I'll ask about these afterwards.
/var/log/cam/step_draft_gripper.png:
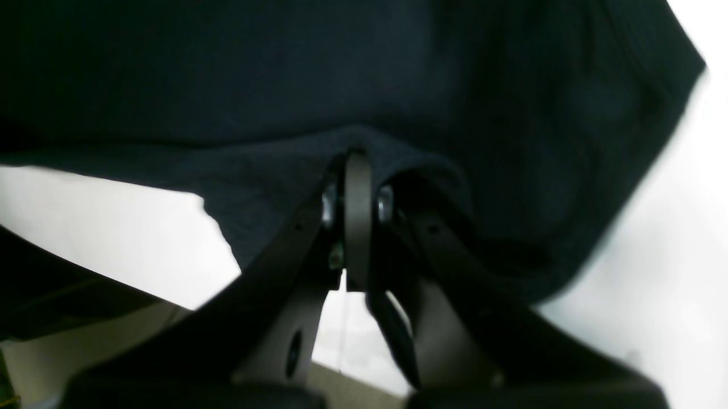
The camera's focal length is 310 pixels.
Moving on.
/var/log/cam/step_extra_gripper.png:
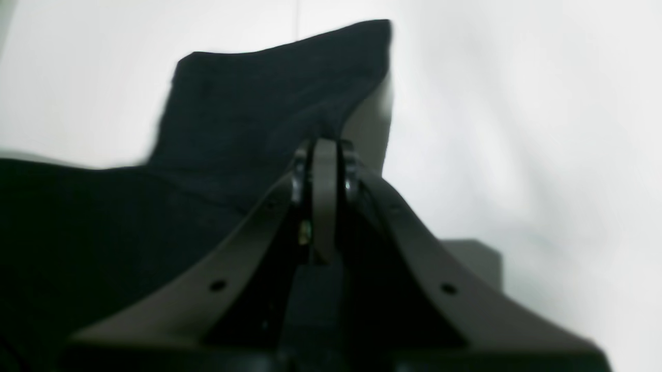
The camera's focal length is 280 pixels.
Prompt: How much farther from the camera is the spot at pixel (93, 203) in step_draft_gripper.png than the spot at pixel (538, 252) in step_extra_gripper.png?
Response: 0.120 metres

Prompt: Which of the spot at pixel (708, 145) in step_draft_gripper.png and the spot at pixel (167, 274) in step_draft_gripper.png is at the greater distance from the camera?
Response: The spot at pixel (167, 274) in step_draft_gripper.png

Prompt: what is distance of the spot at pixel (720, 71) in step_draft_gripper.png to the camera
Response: Approximately 0.143 metres

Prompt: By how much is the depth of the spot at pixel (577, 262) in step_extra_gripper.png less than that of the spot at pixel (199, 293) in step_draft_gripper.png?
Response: 0.089 metres

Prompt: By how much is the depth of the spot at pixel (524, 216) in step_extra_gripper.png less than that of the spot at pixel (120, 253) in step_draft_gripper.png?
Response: 0.110 metres

